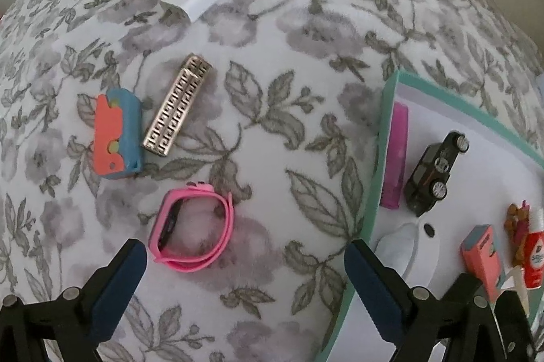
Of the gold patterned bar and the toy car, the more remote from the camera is the gold patterned bar.
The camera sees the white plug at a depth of 181 mm.
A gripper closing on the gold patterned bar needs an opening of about 21 mm.
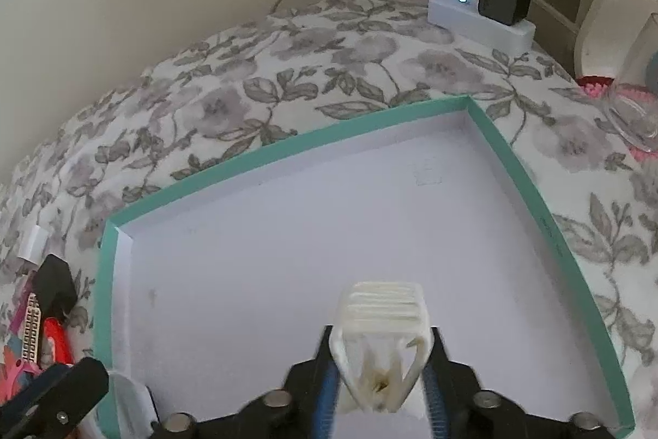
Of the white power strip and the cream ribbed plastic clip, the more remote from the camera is the white power strip.
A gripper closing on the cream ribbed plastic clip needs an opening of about 29 mm.
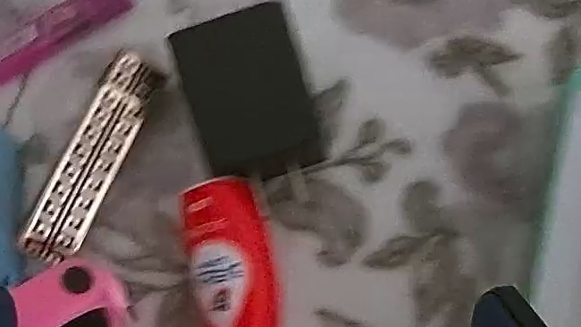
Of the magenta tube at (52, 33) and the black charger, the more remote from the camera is the magenta tube.
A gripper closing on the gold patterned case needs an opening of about 21 mm.
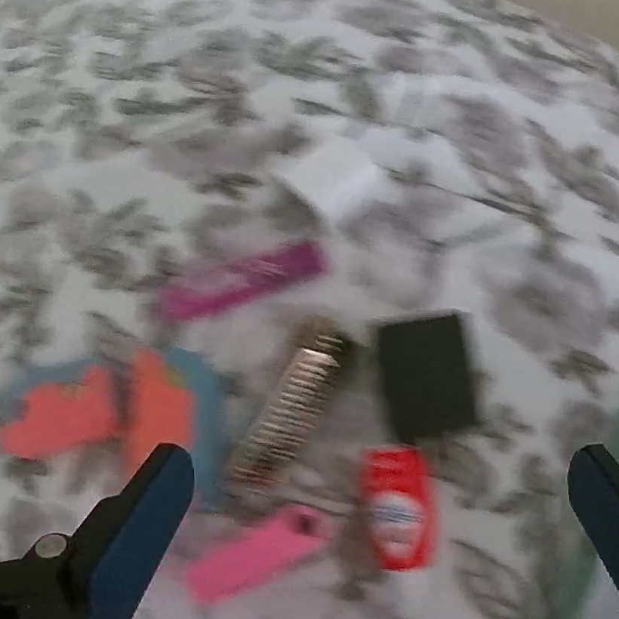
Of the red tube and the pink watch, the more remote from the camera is the red tube.
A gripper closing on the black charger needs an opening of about 40 mm.
